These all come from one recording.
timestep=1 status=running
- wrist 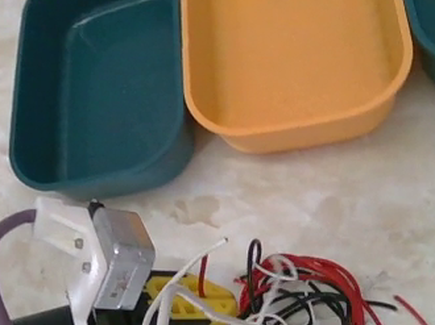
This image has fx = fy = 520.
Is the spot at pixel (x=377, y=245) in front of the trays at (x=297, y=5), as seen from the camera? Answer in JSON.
{"value": true}
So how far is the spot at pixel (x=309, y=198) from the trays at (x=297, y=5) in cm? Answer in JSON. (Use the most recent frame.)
{"value_cm": 18.3}
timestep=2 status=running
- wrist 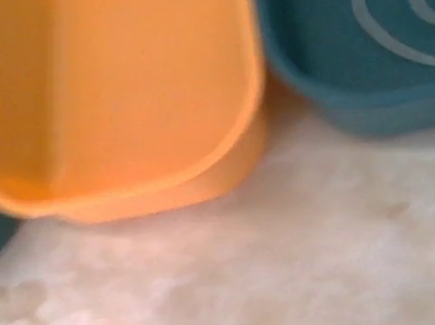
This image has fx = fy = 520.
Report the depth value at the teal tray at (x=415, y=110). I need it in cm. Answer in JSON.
{"value_cm": 22.7}
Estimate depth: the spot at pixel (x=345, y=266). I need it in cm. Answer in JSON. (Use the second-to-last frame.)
{"value_cm": 38.9}
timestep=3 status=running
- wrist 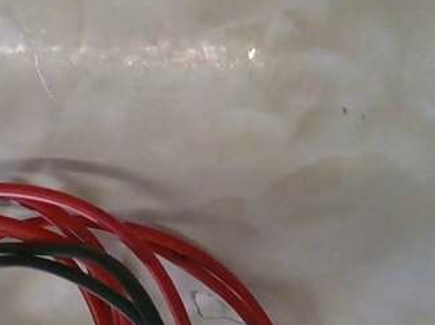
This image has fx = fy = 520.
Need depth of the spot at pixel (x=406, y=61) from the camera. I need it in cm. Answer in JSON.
{"value_cm": 11.2}
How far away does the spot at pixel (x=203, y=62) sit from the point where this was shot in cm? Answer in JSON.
{"value_cm": 11.9}
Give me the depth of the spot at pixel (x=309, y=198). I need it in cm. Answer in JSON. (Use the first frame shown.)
{"value_cm": 41.6}
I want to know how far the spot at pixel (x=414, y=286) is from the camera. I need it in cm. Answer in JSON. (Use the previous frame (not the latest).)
{"value_cm": 24.7}
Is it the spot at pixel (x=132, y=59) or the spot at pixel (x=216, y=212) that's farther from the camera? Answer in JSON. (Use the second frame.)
{"value": "spot at pixel (x=132, y=59)"}
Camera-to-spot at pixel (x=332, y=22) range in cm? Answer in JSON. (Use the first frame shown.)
{"value_cm": 46.7}
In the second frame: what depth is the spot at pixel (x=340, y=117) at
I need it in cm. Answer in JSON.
{"value_cm": 24.4}
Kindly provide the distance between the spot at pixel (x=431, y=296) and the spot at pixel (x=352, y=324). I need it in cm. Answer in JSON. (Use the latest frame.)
{"value_cm": 1.9}
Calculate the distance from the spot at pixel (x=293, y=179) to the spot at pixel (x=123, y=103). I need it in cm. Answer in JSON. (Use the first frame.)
{"value_cm": 18.4}
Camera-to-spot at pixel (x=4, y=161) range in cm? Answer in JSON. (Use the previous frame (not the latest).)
{"value_cm": 28.7}
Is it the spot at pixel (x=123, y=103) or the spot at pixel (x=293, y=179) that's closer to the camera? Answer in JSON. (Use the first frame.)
{"value": "spot at pixel (x=293, y=179)"}
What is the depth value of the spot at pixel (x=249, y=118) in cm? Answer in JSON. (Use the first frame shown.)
{"value_cm": 45.3}
